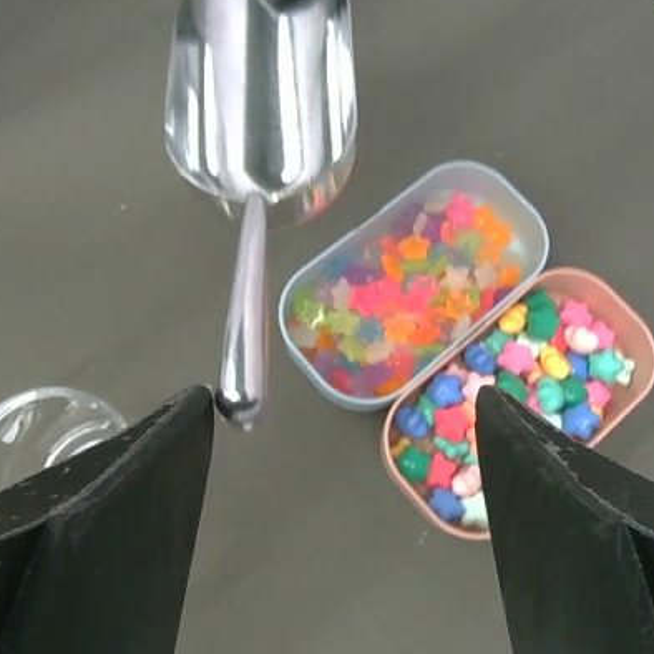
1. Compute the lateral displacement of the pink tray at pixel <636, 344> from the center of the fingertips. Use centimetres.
Approximately 18.8 centimetres to the right.
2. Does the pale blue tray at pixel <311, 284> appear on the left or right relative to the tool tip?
Left.
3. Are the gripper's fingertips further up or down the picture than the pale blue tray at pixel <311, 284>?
The gripper's fingertips are further down in the picture.
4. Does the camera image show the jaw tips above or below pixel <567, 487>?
The jaw tips appear above pixel <567, 487> in the camera image.
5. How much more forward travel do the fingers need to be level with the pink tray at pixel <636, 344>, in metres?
Around 0.181 metres forward.
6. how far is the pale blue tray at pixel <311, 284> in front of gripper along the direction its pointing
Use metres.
About 0.216 metres along the axis.
